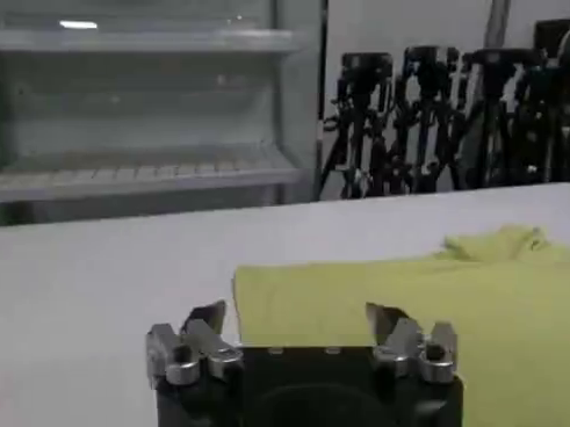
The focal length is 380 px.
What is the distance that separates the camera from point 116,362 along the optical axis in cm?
33.3

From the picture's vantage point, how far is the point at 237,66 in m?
1.37

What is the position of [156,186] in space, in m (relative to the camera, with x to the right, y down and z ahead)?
(-0.360, -0.076, 1.058)

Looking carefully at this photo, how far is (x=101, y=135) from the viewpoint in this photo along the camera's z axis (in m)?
1.33

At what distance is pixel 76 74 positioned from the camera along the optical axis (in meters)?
1.25

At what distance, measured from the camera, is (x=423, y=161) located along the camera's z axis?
1.43 meters

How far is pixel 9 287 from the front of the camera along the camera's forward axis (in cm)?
43.6

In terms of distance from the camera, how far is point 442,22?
68.27 inches

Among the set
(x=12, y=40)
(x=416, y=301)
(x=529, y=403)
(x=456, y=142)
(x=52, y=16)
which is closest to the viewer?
(x=529, y=403)

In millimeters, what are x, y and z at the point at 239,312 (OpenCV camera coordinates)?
(-48, 104, 398)

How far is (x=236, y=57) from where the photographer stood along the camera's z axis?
1.36m

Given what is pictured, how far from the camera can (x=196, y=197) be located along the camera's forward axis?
1472mm

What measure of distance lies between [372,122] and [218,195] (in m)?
0.63

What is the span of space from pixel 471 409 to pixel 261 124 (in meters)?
1.29

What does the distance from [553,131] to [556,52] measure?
1.842 ft

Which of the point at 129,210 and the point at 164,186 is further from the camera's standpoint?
the point at 129,210

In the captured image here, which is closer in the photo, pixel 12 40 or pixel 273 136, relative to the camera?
pixel 12 40

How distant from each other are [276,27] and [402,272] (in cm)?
114.3

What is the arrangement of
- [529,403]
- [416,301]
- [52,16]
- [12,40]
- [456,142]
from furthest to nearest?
[456,142], [52,16], [12,40], [416,301], [529,403]

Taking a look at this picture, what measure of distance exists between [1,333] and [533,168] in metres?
1.54

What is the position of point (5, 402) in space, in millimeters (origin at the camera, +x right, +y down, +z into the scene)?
(-220, 148, 291)

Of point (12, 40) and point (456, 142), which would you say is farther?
point (456, 142)

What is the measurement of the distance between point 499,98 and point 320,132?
0.82m
